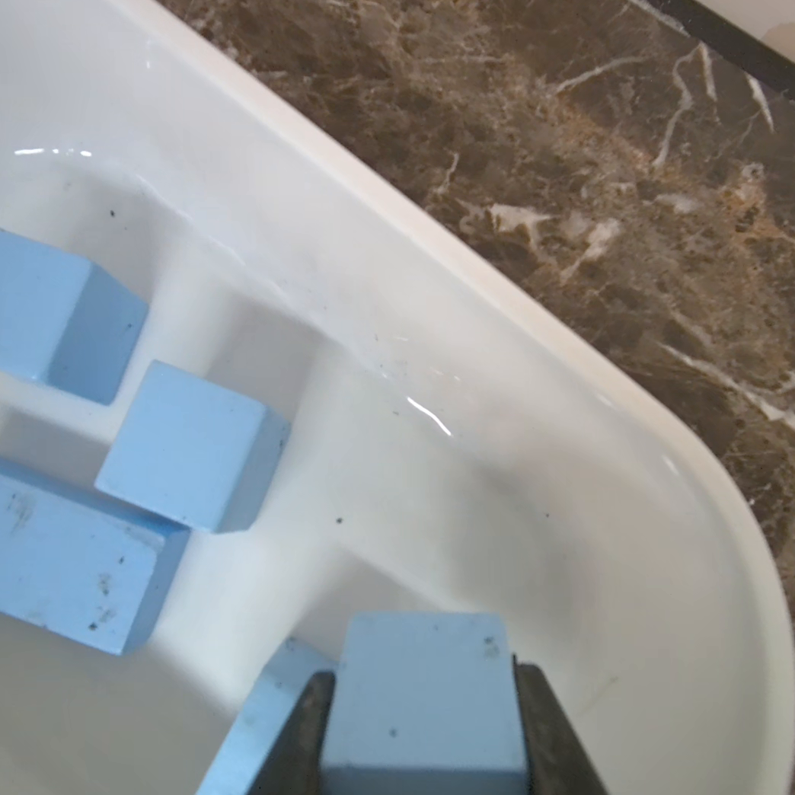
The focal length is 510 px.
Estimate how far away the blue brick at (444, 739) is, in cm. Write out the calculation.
Real size ≈ 3.0 cm
Endpoints: (324, 739), (523, 739)
Apparent size = 523 - 324 = 199 px
Depth = focal length * real size / apparent size = 510 * 3.0 / 199 = 7.7 cm
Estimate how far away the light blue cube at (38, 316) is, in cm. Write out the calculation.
Real size ≈ 3.0 cm
Endpoints: (18, 376), (61, 251)
Apparent size = sqrt((61 - 18)^2 + (376 - 251)^2) = 132 px
Depth = focal length * real size / apparent size = 510 * 3.0 / 132 = 11.6 cm
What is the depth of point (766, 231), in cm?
17.4
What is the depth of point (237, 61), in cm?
17.1
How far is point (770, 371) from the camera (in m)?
0.165
